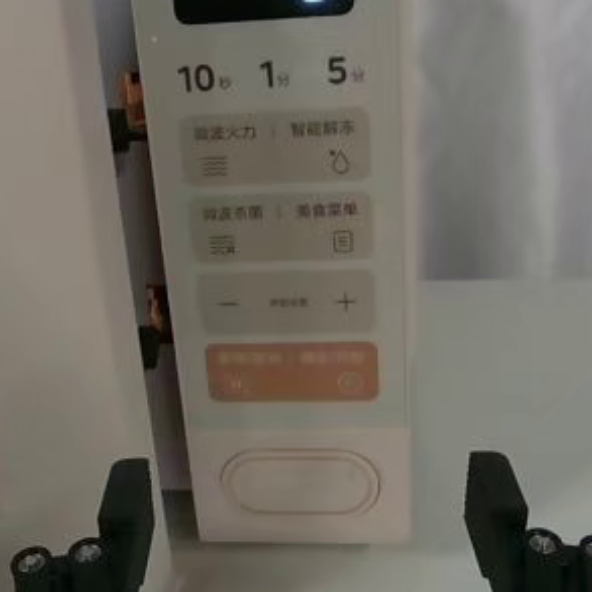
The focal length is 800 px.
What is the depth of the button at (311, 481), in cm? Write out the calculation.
Physical size ≈ 5.7 cm
Edge pixels: (221, 481), (378, 481)
Apparent size = 378 - 221 = 157 px
Distance from the camera = focal length * physical size / apparent size = 800 * 5.7 / 157 = 29.0 cm
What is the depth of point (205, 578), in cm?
30.2
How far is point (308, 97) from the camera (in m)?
0.238
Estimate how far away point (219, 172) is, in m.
0.249
